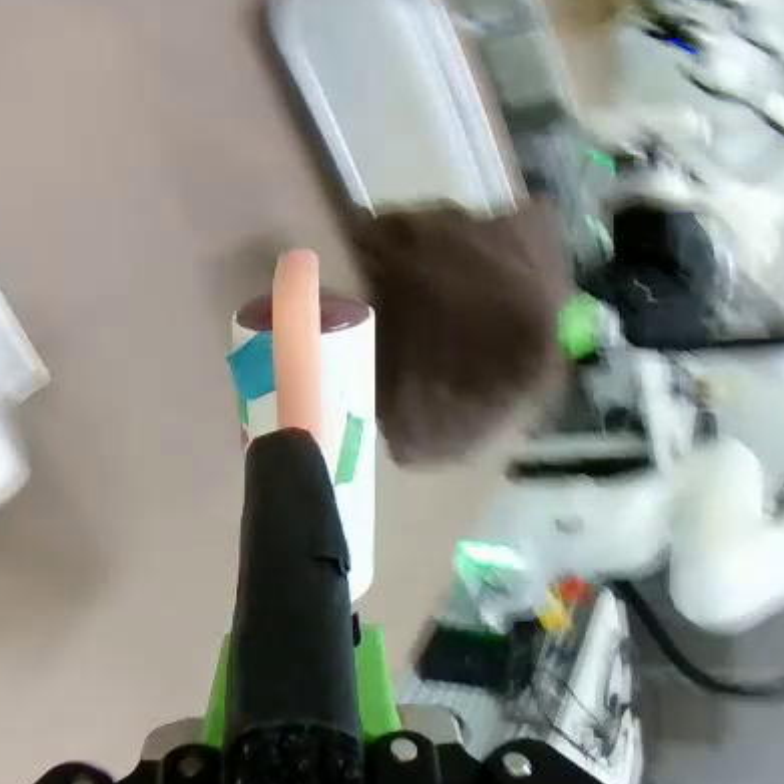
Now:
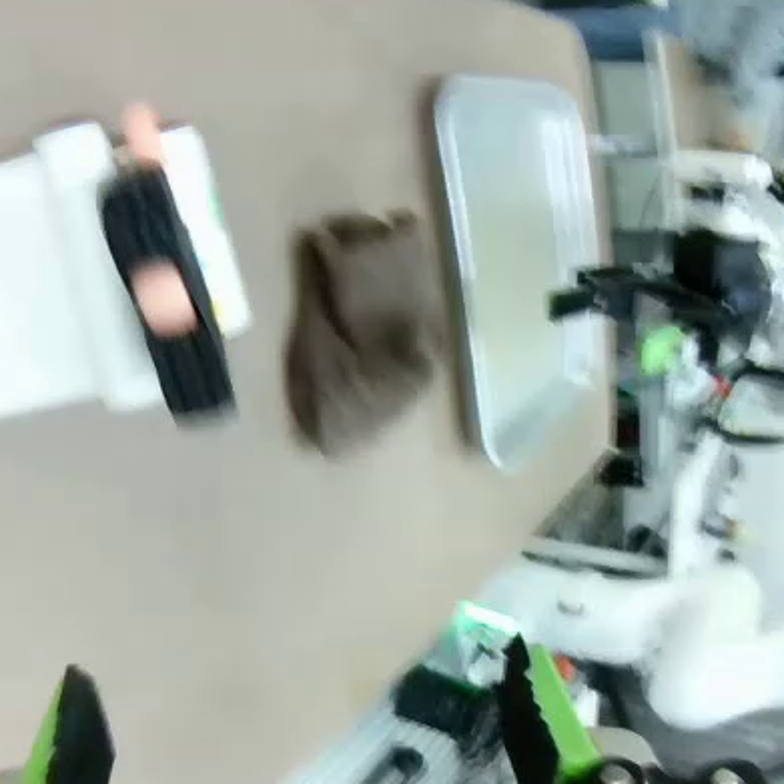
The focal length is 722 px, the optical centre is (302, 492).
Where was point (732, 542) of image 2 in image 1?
[709, 402]
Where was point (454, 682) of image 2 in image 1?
[472, 632]
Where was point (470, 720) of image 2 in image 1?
[500, 667]
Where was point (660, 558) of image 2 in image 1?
[641, 435]
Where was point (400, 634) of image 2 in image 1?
[396, 612]
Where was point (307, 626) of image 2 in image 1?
hidden
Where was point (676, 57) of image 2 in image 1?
out of view
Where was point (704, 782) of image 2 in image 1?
on the gripper
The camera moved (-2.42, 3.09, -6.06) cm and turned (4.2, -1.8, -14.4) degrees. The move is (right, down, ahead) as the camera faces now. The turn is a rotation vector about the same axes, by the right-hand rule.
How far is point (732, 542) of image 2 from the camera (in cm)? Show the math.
Match in image 1: (709, 402)
Lens distortion: too large to triangulate
Estimated depth ≈ 229.0 cm
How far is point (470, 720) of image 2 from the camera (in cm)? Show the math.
Match in image 1: (500, 667)
Lens distortion: too large to triangulate
Estimated depth ≈ 90.8 cm
